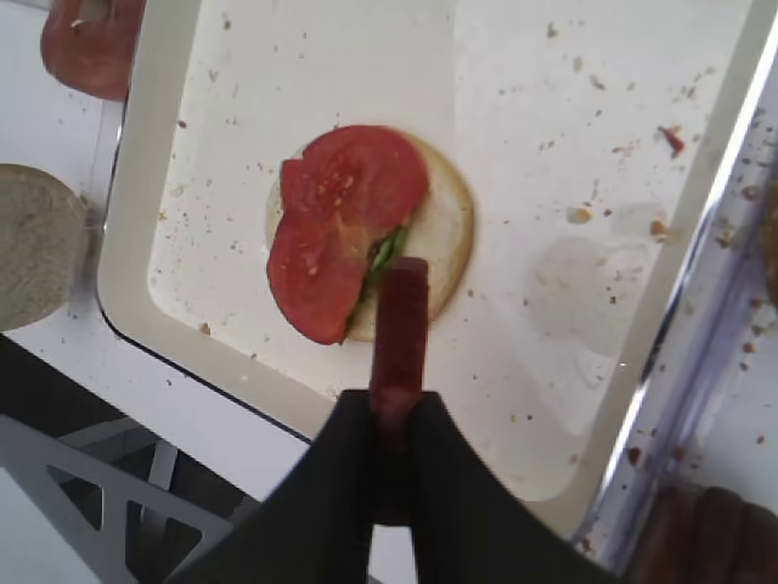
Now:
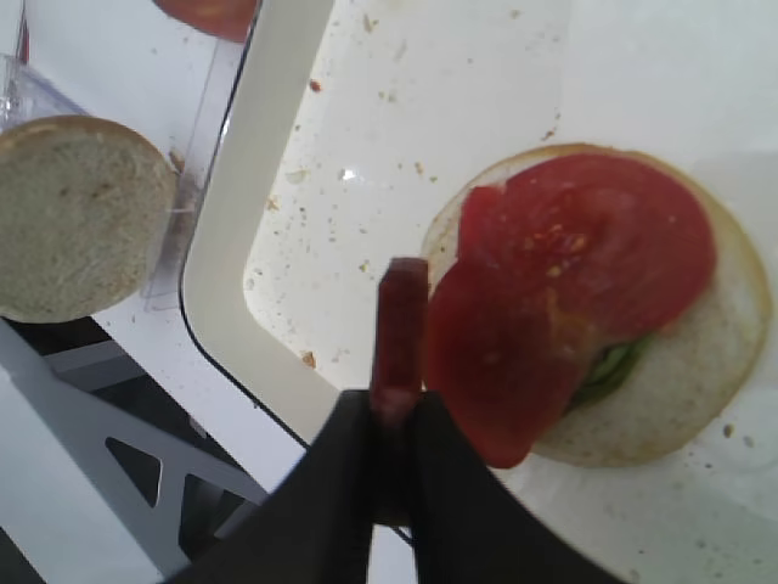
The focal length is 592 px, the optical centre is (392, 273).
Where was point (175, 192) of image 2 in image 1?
[85, 218]
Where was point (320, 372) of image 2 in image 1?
[215, 337]
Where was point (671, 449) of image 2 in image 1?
[433, 306]
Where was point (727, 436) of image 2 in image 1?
[469, 295]
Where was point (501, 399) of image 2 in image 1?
[322, 296]
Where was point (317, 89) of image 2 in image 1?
[184, 126]
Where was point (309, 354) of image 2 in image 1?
[204, 325]
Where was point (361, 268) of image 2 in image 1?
[232, 247]
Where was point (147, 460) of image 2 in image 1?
[90, 489]
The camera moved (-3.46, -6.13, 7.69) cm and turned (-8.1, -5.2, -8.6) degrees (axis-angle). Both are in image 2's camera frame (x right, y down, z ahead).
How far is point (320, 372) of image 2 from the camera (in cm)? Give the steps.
Match in image 1: (215, 337)
Lens distortion: small
Without the rotation = (215, 337) rotated by (8.1, 5.2, 8.6) degrees = (271, 230)
Shift in y = 230 - 372 = -142 px
Pixels from centre = 230 - 273 = -43 px
Depth = (focal length * move down - pixels from centre * move ahead) / shift = (592 * (-6.13) - (-43) * 7.69) / (-142) = (-3628.96 - (-330.67)) / (-142) = -3298.29 / (-142) = 23.2 cm
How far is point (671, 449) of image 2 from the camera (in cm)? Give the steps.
Match in image 1: (433, 306)
Lens distortion: small
Without the rotation = (433, 306) rotated by (8.1, 5.2, 8.6) degrees = (488, 232)
Shift in y = 232 - 449 = -217 px
Pixels from centre = 232 - 273 = -41 px
Depth = (focal length * move down - pixels from centre * move ahead) / shift = (592 * (-6.13) - (-41) * 7.69) / (-217) = (-3628.96 - (-315.29)) / (-217) = -3313.67 / (-217) = 15.3 cm
